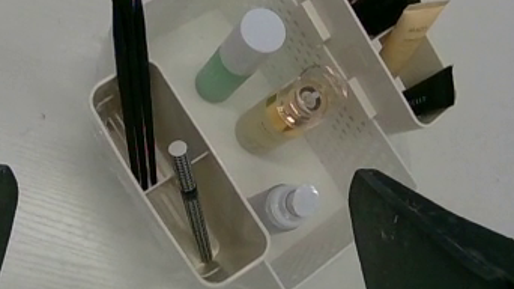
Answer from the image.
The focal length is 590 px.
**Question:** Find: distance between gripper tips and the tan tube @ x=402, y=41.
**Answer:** 26.1 cm

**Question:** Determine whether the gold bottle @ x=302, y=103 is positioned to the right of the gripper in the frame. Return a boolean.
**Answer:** true

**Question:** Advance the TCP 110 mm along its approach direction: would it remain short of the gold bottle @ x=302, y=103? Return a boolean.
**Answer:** true

